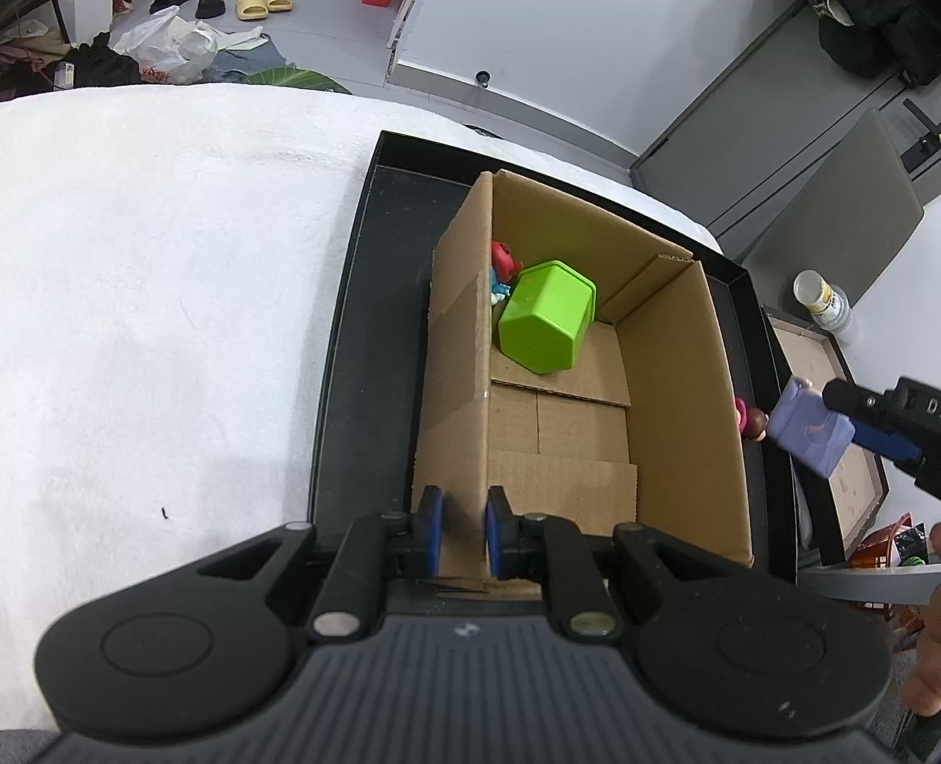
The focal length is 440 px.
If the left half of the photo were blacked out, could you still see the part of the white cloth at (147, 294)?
no
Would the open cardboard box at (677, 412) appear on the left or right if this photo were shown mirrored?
left
